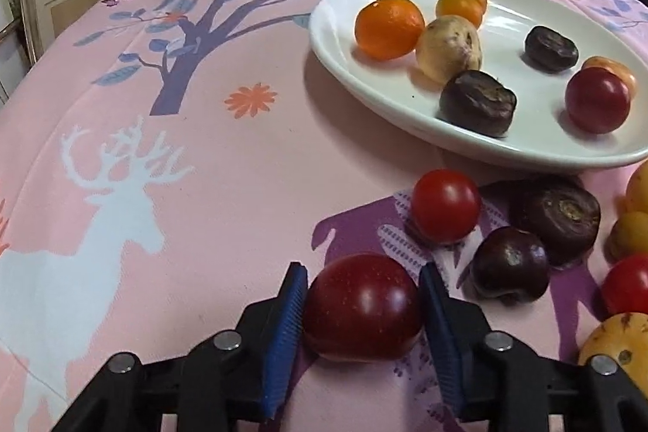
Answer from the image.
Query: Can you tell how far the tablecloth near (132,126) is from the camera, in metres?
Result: About 0.200 m from the camera.
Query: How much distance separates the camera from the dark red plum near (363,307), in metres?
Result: The dark red plum near (363,307) sits about 0.098 m away.
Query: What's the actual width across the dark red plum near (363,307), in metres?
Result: It's about 0.036 m across.
